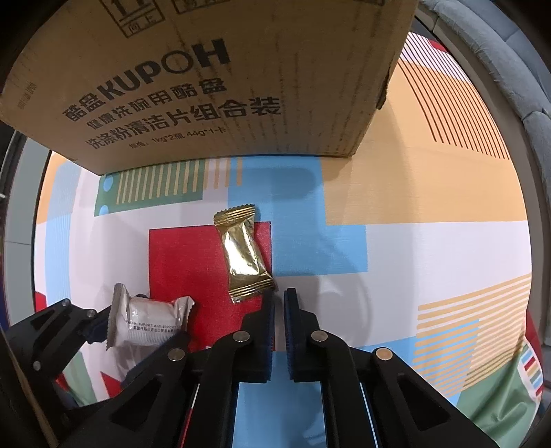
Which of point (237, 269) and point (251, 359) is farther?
point (237, 269)

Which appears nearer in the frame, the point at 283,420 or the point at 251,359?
the point at 251,359

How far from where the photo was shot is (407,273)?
0.122 meters

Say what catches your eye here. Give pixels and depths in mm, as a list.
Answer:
- gold packet [242,253]: 126 mm
- cardboard box [206,79]: 63 mm

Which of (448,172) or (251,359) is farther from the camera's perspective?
(448,172)

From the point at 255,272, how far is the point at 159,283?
77mm

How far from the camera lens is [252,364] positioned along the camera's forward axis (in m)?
0.066

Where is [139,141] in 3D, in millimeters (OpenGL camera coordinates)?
(-89, 61, -104)

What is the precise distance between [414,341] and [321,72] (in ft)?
0.549

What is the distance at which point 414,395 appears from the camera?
0.150ft

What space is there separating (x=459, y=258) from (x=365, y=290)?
86 mm

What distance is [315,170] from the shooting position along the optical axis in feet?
0.445

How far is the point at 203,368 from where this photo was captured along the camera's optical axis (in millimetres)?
64

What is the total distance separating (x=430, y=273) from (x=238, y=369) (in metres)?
0.135

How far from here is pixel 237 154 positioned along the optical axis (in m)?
0.135

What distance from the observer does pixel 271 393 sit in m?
0.121

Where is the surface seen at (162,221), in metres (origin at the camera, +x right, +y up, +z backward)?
(-0.087, 0.012, -0.142)

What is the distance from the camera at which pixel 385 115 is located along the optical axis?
5.36 inches
